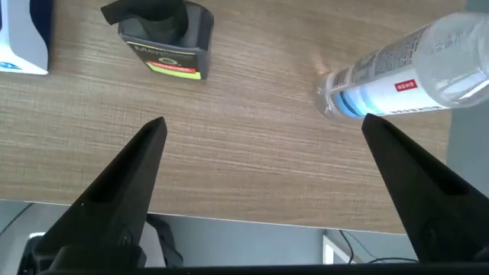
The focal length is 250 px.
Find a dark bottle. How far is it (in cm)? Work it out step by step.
Position in the image: (165, 26)
Edge pixels: (118, 32), (210, 42)
Span in the image = sqrt((210 - 118)**2 + (42 - 32)**2) = 93 px
Physical span ~ 6.2 cm
Depth = focal length * physical span / span in the image = 250 * 6.2 / 93 = 16.7 cm
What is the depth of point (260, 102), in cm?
28.8
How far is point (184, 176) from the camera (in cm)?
27.5
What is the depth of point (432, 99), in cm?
15.2
